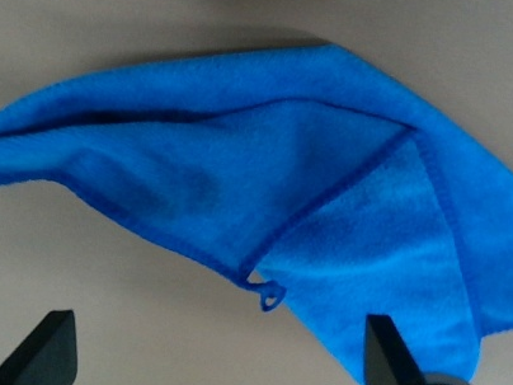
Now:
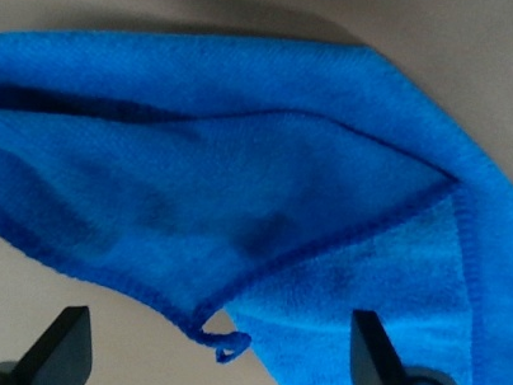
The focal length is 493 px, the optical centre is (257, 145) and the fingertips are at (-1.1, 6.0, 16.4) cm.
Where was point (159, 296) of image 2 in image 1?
[211, 258]
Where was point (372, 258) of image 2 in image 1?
[368, 205]
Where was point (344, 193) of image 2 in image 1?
[335, 152]
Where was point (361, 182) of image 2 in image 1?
[345, 141]
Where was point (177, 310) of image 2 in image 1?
[226, 267]
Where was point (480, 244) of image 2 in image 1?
[445, 177]
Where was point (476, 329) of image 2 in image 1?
[459, 248]
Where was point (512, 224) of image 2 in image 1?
[464, 155]
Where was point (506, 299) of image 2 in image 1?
[475, 218]
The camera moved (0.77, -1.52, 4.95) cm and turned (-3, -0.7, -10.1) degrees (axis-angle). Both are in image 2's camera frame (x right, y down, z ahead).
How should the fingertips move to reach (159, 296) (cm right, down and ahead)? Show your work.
In image 1: (211, 258)
Lens distortion: small
With the camera's turn undone = (211, 258) rotated by (3, 0.7, 10.1) degrees = (201, 222)
Shift in y = 222 − 296 = -74 px
Pixels from centre = 222 − 145 = 77 px
Depth = (focal length × move down − pixels from centre × move ahead) / shift = (493 × (-1.52) − 77 × 4.95) / (-74) = (-749.36 − 381.15) / (-74) = -1130.51 / (-74) = 15.3 cm
Right of the camera = (x − centre x) × depth / focal length = (159 − 257) × 15.3 / 493 = -3.0 cm
Down from the camera = (y − centre y) × depth / focal length = (296 − 145) × 15.3 / 493 = 4.7 cm
From the fingertips = (right, down, depth) − fingertips = (-3.0, 4.7, 15.3) − (-1.1, 6.0, 16.4) = (-1.9, -1.3, -1.1) cm
Would closing now pinch that exact spot? maybe
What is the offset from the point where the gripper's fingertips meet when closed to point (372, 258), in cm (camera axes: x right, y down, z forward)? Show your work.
In image 1: (368, 205)
Lens distortion: small
With the camera's turn undone = (368, 205) rotated by (3, 0.7, 10.1) degrees = (364, 198)
Shift in y = 198 − 258 = -60 px
Pixels from centre = 198 − 145 = 53 px
Depth = (focal length × move down − pixels from centre × move ahead) / shift = (493 × (-1.52) − 53 × 4.95) / (-60) = (-749.36 − 262.35) / (-60) = -1011.71 / (-60) = 16.9 cm
Right of the camera = (x − centre x) × depth / focal length = (372 − 257) × 16.9 / 493 = 3.9 cm
Down from the camera = (y − centre y) × depth / focal length = (258 − 145) × 16.9 / 493 = 3.9 cm
From the fingertips = (right, down, depth) − fingertips = (3.9, 3.9, 16.9) − (-1.1, 6.0, 16.4) = (5.0, -2.1, 0.5) cm
Would closing now pinch that exact spot? no
